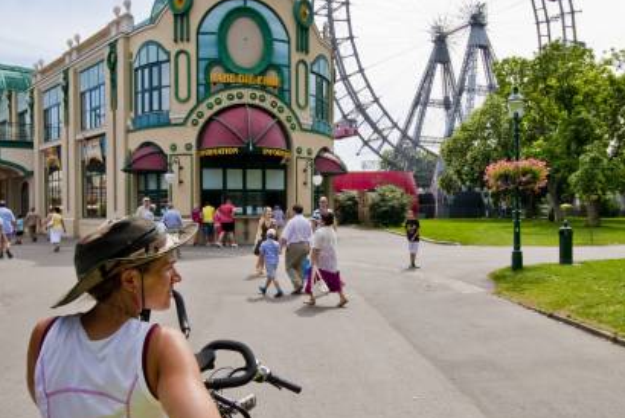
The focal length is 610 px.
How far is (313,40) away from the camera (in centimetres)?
2959

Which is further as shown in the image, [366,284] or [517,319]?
[366,284]

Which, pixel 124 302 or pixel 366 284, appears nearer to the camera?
pixel 124 302

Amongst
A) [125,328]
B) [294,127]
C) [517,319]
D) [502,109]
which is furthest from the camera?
[502,109]

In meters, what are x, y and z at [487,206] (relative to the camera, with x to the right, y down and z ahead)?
(15.06, -0.21, 52.29)

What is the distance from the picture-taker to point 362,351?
741 centimetres

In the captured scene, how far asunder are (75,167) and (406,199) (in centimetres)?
1882

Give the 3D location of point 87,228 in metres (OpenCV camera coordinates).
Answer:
(-11.61, 0.98, 31.88)

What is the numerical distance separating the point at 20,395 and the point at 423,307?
6556mm

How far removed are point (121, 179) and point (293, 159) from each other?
834 centimetres

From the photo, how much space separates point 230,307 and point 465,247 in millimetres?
13455

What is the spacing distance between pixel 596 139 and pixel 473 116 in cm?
1291

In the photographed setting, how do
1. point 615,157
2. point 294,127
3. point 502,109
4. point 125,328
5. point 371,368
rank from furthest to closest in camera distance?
point 502,109 → point 615,157 → point 294,127 → point 371,368 → point 125,328

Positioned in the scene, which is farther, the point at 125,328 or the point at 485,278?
the point at 485,278

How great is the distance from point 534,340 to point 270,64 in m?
22.1

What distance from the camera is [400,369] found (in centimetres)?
659

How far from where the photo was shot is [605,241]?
2377cm

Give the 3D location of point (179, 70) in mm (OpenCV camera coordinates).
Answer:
(-5795, -6017, 26779)

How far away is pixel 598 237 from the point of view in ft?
85.5

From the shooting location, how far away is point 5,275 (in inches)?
610

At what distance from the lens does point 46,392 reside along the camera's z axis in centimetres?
178

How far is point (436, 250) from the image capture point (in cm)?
2080

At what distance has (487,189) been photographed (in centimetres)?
4745
